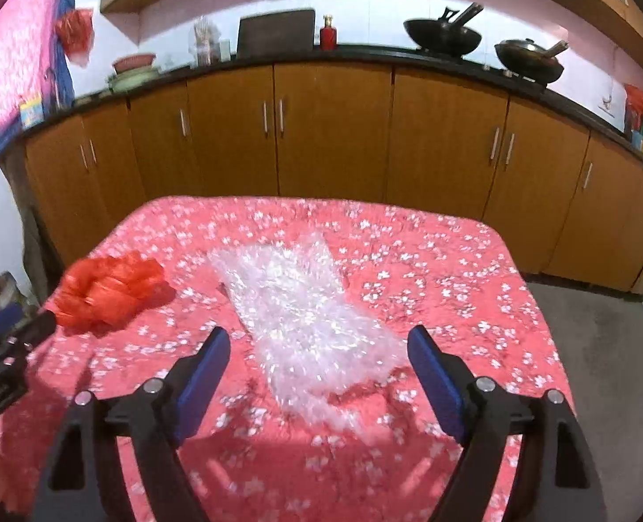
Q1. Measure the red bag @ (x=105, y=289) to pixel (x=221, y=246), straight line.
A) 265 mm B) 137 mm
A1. B

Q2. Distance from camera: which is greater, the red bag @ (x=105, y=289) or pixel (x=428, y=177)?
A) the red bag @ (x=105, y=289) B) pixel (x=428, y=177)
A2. B

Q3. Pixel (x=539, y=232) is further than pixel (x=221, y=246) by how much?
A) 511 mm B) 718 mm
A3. A

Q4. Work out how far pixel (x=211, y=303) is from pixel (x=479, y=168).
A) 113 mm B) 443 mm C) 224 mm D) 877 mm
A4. D

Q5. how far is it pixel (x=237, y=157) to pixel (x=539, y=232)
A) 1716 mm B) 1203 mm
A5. B

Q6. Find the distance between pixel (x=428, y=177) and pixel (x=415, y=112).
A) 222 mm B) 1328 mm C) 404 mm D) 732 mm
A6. A

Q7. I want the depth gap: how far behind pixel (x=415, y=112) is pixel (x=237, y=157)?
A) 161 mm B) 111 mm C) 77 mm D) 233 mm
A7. D

